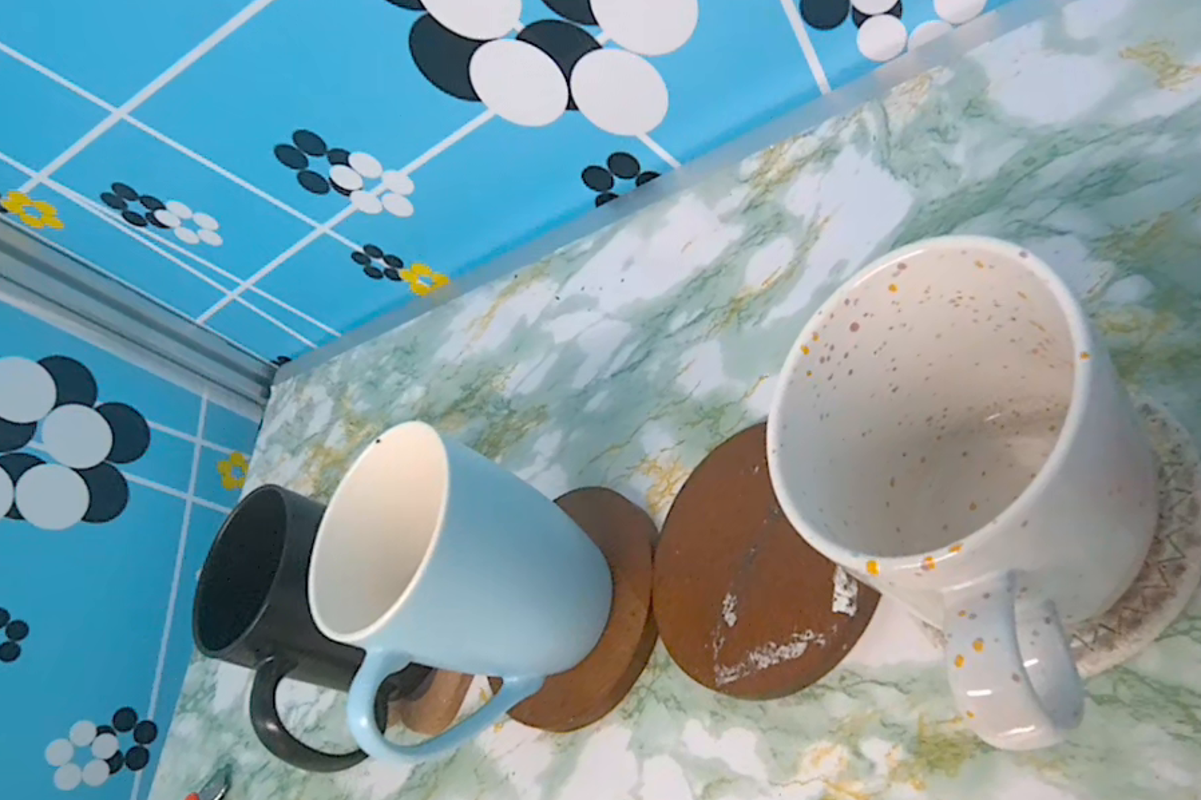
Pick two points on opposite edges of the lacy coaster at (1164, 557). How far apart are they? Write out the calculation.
Actual span ~ 6.9 cm
Edge pixels: (1118, 665), (1188, 444)
Apparent span = sqrt((1188 - 1118)**2 + (665 - 444)**2) = 232 px
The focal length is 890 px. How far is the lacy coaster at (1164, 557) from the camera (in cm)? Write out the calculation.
Depth = focal length * actual span / apparent span = 890 * 6.9 / 232 = 26.5 cm
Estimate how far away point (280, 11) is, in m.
0.483
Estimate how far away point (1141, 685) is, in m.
0.271
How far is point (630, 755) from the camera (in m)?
0.379
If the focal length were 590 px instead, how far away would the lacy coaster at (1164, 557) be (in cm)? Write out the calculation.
Depth = focal length * actual span / apparent span = 590 * 6.9 / 232 = 17.5 cm
